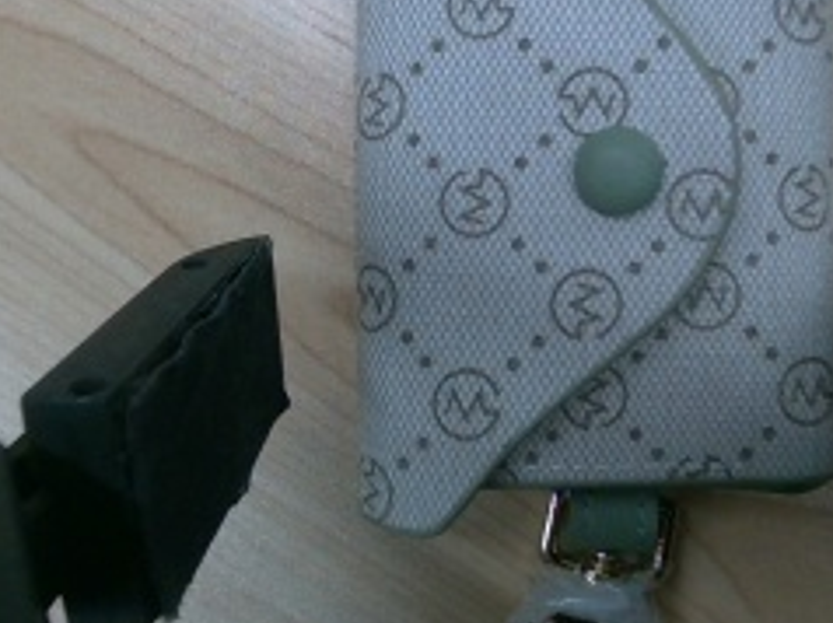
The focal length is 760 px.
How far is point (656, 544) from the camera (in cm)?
10.5
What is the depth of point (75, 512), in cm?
6.1
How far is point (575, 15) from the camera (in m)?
0.090
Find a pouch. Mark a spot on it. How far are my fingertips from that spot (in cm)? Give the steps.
Where the fingertips would meet: pixel (569, 271), depth: about 11.2 cm
Pouch: pixel (596, 159), depth: about 9.0 cm
Forward = object depth - fingertip depth = 9.0 - 11.2 = -2.2 cm
Right of the fingertips: about 0.1 cm
Down from the fingertips: about -1.4 cm
Distance = sqrt(forward^2 + right^2 + down^2) = sqrt((-2.2)^2 + 0.1^2 + (-1.4)^2) = 2.6 cm
